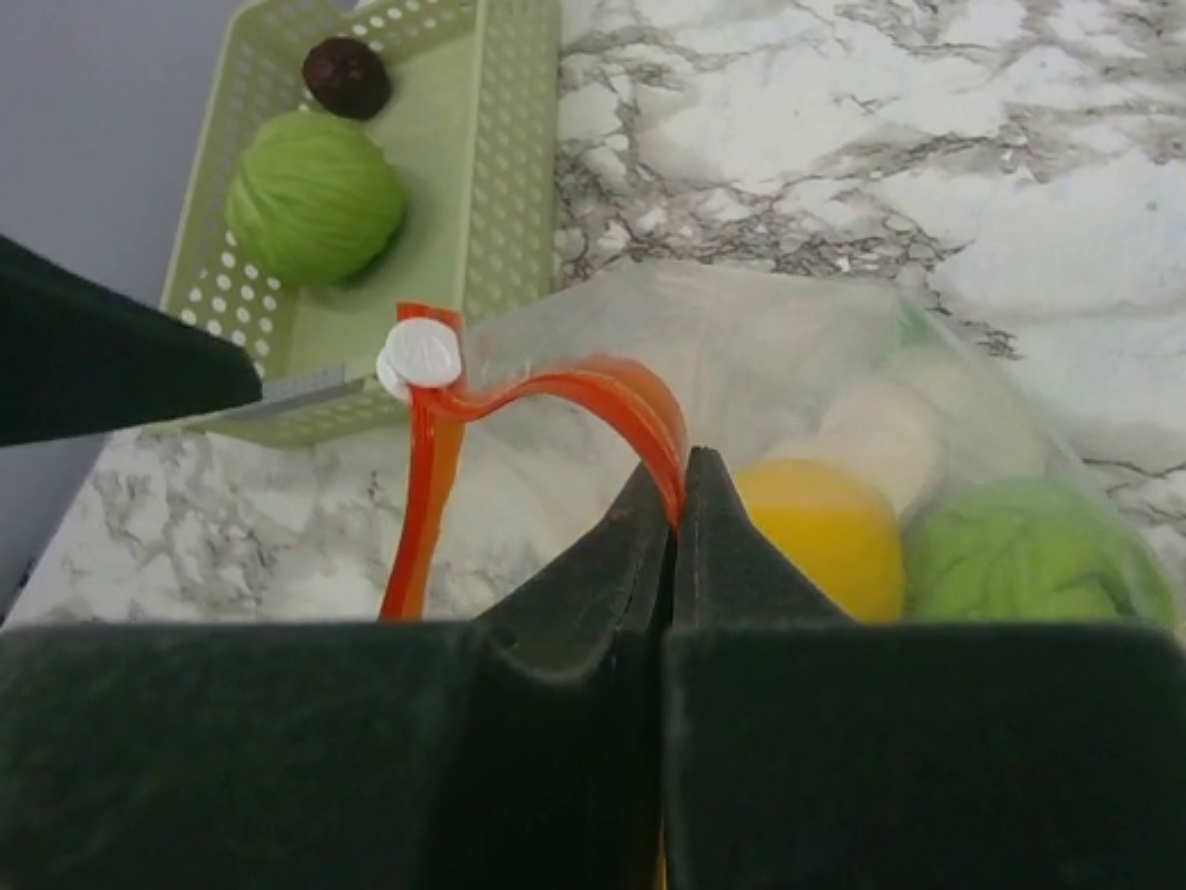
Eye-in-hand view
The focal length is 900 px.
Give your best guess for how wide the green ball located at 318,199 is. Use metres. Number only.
0.092
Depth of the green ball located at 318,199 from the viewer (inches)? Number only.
19.0
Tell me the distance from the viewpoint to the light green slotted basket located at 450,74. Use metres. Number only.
0.581
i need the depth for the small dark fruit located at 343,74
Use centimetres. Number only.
56.9
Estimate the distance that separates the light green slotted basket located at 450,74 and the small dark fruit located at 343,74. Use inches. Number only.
2.6
